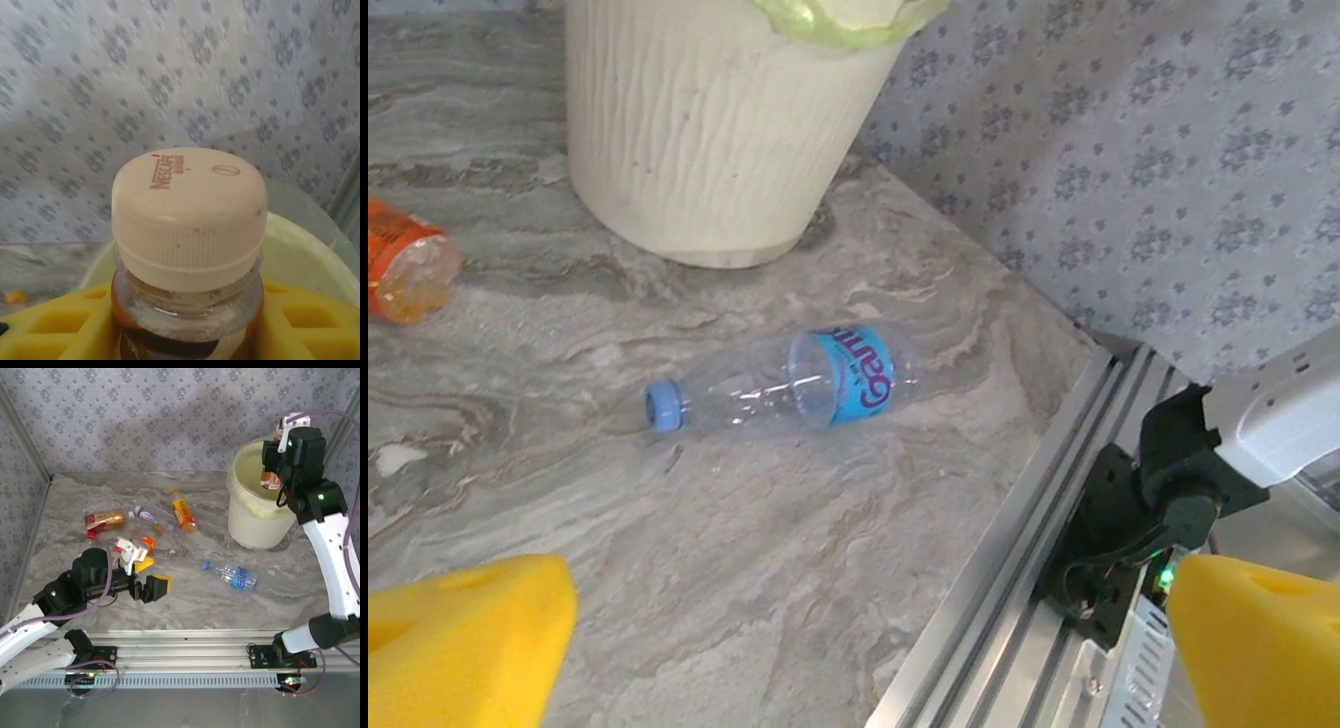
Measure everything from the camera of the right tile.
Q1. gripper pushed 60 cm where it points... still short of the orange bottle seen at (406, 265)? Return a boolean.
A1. false

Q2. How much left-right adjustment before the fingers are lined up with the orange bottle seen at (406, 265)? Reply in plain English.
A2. Relative to the jaws, the side-to-side position of the orange bottle seen at (406, 265) is 267 mm left.

